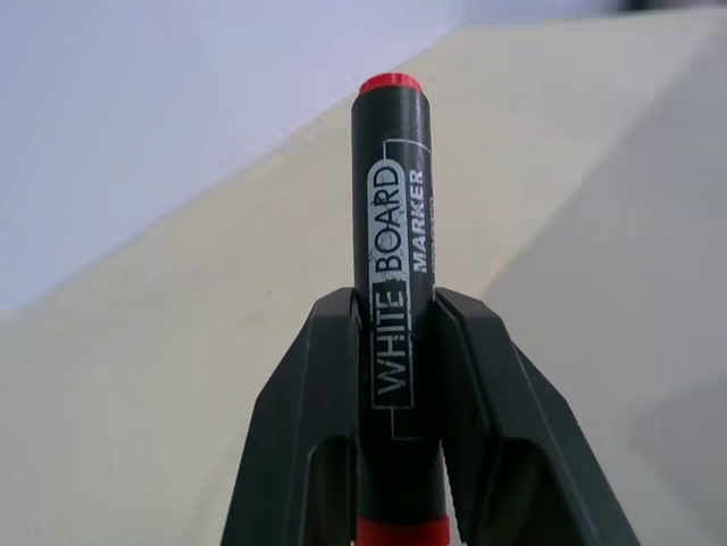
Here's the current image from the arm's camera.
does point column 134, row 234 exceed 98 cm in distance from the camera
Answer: No.
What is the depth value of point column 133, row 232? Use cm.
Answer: 53
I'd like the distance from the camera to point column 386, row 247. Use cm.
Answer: 9
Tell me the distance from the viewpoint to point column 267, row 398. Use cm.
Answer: 6
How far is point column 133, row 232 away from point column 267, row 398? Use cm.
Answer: 53
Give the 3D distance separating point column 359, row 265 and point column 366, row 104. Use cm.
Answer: 3
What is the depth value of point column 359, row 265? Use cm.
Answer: 9
